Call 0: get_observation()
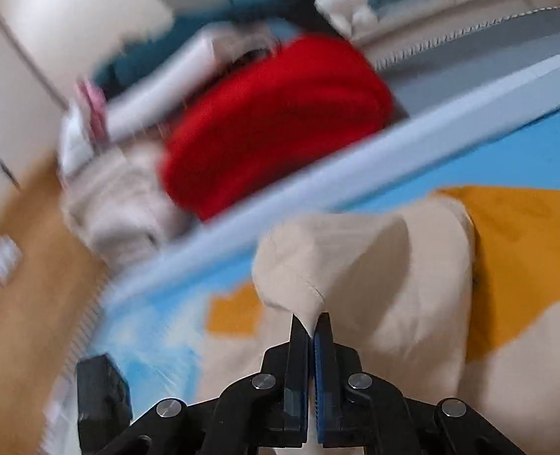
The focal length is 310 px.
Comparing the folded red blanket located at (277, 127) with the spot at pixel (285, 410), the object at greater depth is the folded red blanket located at (277, 127).
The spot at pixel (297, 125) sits 581 millimetres from the camera.
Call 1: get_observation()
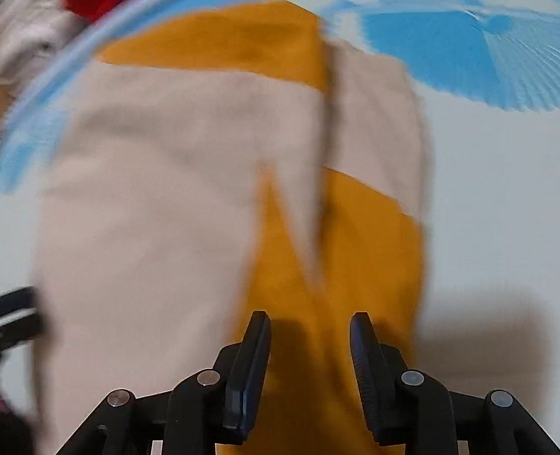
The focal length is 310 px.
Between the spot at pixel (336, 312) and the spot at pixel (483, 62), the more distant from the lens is the spot at pixel (483, 62).
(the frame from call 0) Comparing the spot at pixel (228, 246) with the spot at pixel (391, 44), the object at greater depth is the spot at pixel (391, 44).
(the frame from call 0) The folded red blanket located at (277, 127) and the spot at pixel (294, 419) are 580 millimetres apart.
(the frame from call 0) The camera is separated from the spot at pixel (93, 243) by 973 millimetres.
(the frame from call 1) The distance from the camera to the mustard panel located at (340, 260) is 132 millimetres.
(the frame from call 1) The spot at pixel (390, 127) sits 155 millimetres from the camera.
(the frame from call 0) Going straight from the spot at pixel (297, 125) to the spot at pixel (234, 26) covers 366 millimetres.
